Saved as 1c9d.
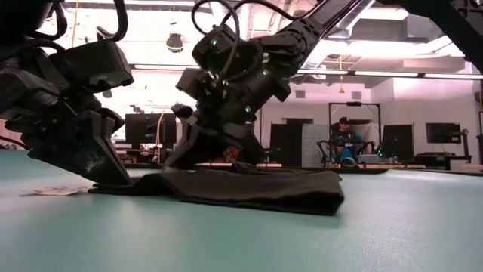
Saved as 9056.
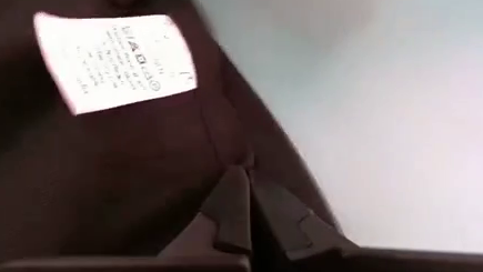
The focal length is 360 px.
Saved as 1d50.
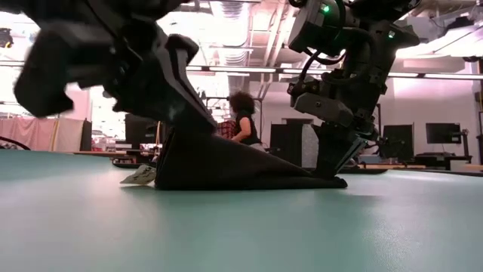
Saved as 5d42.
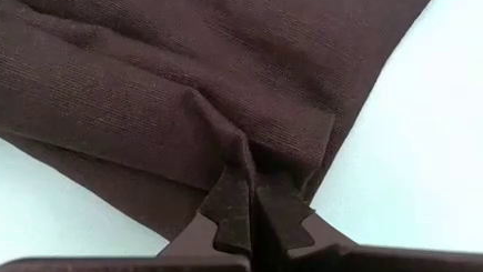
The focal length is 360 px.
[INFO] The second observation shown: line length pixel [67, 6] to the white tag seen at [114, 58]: 3.3 centimetres
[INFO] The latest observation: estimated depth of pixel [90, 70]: 10.4 centimetres
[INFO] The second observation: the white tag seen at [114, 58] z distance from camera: 14.2 centimetres
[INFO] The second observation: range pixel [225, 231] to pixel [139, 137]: 7.8 centimetres
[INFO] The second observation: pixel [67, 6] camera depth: 14.6 centimetres
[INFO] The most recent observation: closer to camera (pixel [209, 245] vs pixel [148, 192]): pixel [209, 245]
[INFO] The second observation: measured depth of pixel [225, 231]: 6.7 centimetres
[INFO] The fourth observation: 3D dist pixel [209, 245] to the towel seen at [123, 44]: 7.6 centimetres
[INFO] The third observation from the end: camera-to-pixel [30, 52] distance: 13.1 centimetres
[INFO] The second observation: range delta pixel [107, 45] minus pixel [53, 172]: 2.0 centimetres
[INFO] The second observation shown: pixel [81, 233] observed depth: 12.0 centimetres
